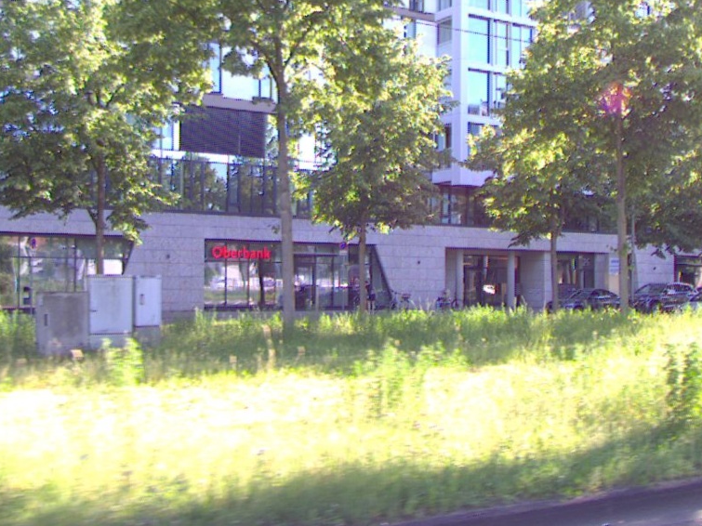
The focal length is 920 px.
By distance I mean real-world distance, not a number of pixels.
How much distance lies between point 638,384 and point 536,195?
3176cm

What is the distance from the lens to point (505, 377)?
10.4 m

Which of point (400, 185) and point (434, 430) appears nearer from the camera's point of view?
point (434, 430)

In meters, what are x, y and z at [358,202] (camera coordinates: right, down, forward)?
(0.23, -2.18, 34.30)

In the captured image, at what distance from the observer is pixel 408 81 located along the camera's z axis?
30.3 meters

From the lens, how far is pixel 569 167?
37.8 meters

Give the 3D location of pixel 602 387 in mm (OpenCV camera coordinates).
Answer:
(2123, 1019, 7907)

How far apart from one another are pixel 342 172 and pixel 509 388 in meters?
24.4

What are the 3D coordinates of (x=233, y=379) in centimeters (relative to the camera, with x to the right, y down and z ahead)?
(-134, 127, 1034)

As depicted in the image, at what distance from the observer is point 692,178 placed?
43.1 m

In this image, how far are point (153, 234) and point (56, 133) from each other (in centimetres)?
1669

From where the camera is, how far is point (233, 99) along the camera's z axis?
4578 centimetres

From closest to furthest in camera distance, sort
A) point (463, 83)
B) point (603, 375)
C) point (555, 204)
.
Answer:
point (603, 375)
point (555, 204)
point (463, 83)

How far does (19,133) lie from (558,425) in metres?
22.7

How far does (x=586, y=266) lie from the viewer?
6154 cm

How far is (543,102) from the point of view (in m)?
24.5

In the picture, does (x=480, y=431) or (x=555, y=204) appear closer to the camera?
(x=480, y=431)

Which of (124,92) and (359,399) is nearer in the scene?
(359,399)

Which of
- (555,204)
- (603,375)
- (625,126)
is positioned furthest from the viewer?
(555,204)

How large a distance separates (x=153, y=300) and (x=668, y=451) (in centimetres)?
1134

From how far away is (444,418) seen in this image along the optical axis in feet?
23.5

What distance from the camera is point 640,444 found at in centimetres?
640

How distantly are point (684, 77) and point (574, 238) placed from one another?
34876 mm
